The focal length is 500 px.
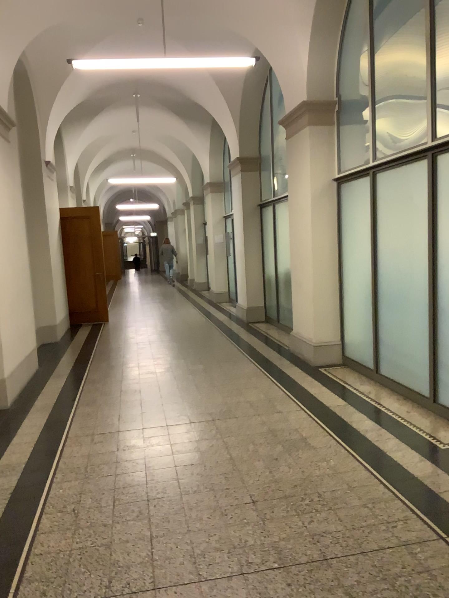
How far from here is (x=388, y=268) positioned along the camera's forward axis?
483 cm

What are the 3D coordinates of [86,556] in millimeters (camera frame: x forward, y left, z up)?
(2465, 686, -1280)

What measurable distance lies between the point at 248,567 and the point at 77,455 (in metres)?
1.77

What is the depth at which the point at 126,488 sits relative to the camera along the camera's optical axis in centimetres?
312

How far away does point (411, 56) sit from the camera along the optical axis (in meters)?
4.04

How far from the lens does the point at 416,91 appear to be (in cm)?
403

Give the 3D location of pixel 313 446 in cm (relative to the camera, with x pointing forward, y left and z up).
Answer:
(362, -64, -108)

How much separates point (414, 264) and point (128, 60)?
294 centimetres

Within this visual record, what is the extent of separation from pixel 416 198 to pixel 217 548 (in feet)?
10.6

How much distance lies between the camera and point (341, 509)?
277 centimetres

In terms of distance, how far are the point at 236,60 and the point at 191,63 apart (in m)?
0.39

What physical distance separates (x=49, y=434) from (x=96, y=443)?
490 mm

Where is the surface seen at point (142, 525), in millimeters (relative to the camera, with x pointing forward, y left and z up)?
(2701, 448, -1238)

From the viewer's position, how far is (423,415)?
13.2ft

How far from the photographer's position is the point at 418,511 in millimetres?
2693

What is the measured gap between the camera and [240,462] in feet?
11.2

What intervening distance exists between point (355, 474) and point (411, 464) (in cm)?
39

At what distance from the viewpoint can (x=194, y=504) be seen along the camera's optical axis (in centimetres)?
289
